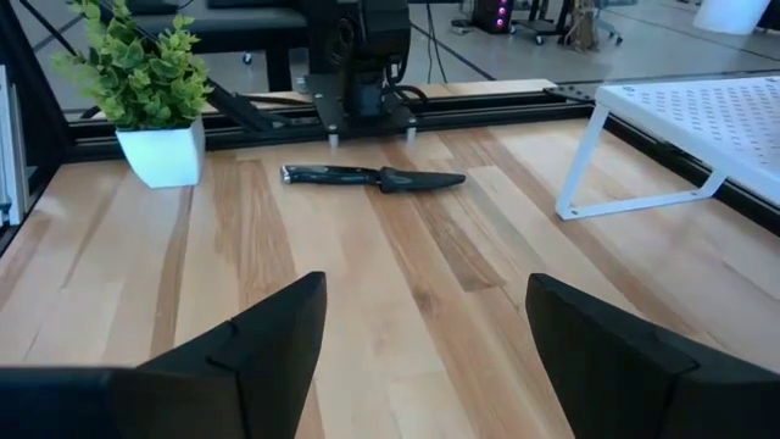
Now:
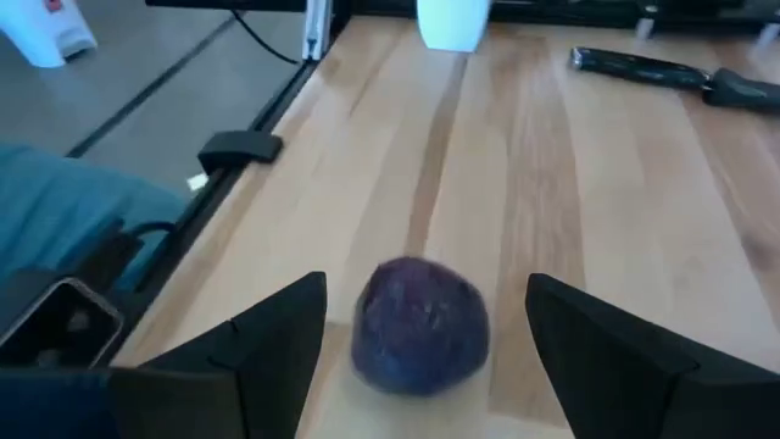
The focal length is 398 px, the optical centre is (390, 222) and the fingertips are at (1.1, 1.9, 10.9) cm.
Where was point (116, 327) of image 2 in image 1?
out of view
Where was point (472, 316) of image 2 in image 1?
out of view
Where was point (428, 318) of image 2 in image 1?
out of view
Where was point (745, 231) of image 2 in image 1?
[413, 285]
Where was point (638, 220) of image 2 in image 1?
[346, 302]
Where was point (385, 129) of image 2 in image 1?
[113, 284]
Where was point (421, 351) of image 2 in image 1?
out of view
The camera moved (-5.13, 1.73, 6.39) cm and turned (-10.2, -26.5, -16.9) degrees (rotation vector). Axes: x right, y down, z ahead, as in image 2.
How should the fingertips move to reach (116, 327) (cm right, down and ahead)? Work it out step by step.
Same point in image 1: out of view, so can't triangulate
Depth ≈ 19.6 cm
Right of the camera ≈ -13.7 cm
Down from the camera ≈ 5.2 cm
Offset = (right, down, depth) - fingertips = (-13.7, 5.2, 19.6) - (1.1, 1.9, 10.9) = (-14.8, 3.3, 8.7) cm
Is that point where the fingertips would close? no
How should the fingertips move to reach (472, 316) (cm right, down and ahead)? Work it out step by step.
Same point in image 1: out of view, so can't triangulate
Depth ≈ 16.2 cm
Right of the camera = (x - centre x) · depth / focal length = (472 - 390) · 16.2 / 398 = 3.3 cm
Down from the camera = (y - centre y) · depth / focal length = (316 - 222) · 16.2 / 398 = 3.8 cm
Offset = (right, down, depth) - fingertips = (3.3, 3.8, 16.2) - (1.1, 1.9, 10.9) = (2.2, 1.9, 5.3) cm
Is that point where the fingertips would close? no
